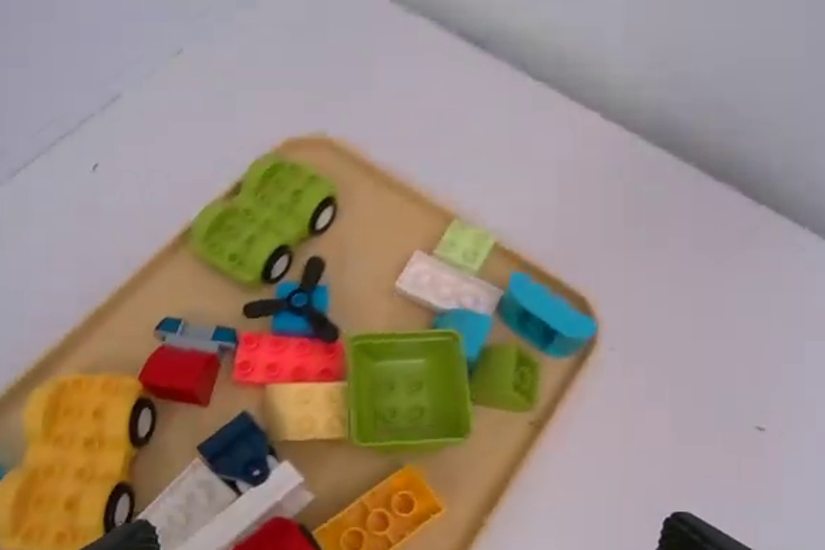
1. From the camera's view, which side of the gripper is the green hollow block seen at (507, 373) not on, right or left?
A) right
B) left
B)
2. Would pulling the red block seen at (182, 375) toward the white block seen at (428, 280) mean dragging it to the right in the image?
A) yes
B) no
A)
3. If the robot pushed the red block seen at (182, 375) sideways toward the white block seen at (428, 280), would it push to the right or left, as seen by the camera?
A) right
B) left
A)
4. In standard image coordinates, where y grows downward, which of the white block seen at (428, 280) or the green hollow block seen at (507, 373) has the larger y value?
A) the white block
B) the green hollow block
B)
